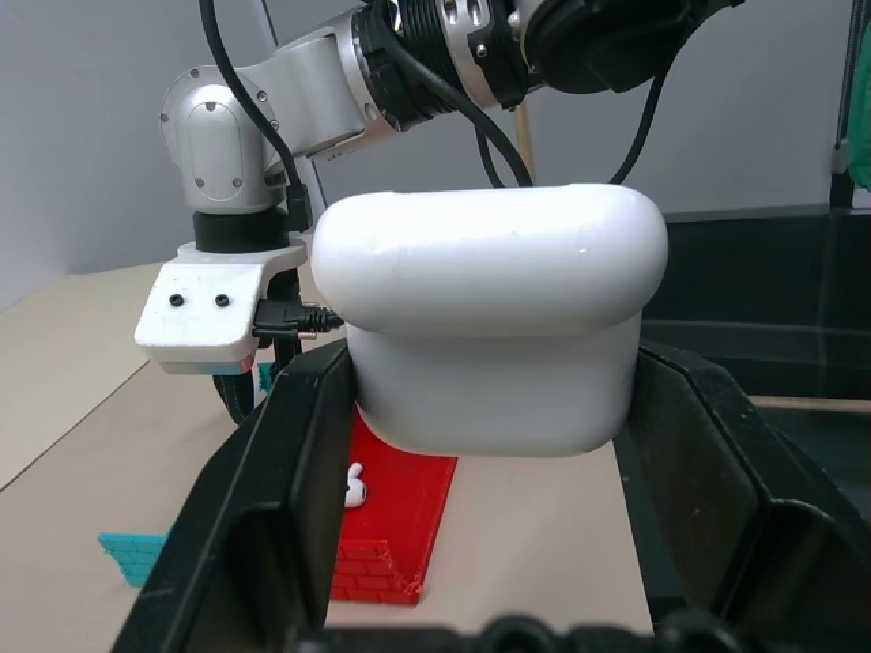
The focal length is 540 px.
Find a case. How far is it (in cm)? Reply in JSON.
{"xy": [489, 328], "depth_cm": 7.8}
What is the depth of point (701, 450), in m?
0.070
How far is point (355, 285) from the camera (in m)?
0.075
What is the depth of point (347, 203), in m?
0.078
